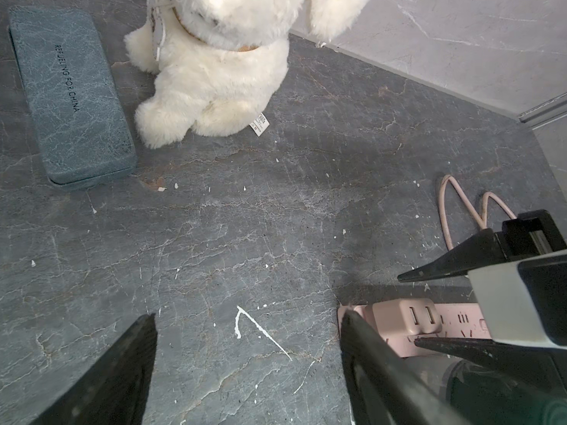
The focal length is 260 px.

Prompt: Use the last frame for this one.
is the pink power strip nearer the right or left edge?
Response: right

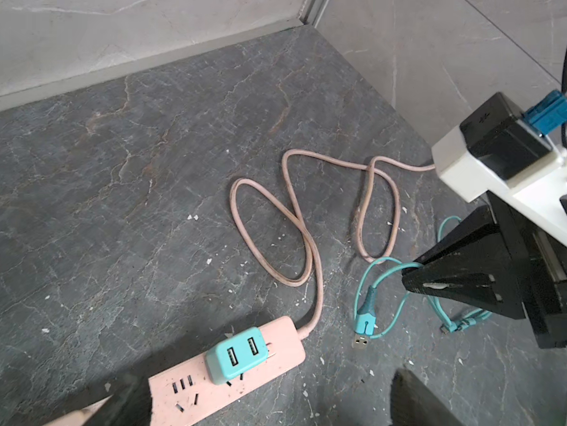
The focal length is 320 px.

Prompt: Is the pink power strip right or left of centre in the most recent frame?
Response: left

